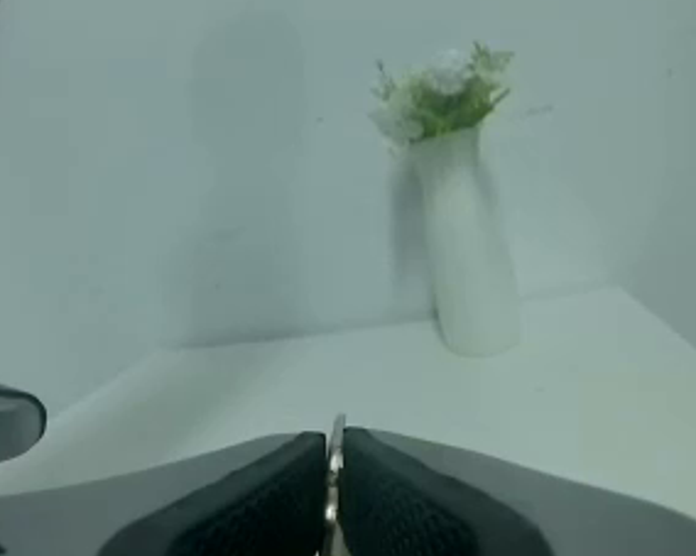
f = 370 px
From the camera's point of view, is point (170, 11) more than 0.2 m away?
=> Yes
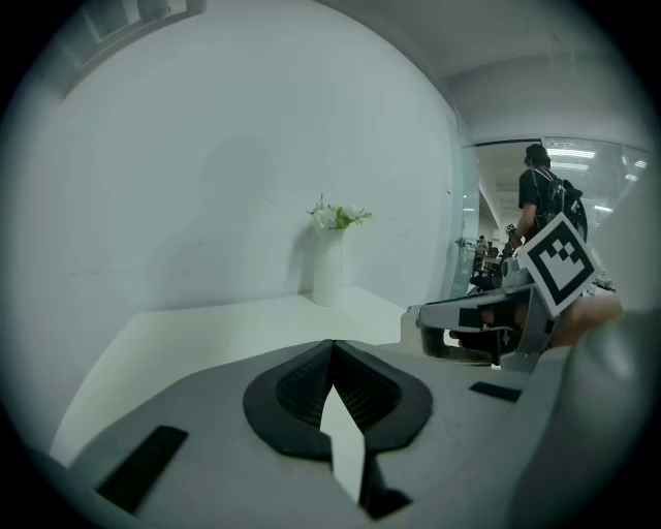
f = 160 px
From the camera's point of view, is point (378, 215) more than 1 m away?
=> No
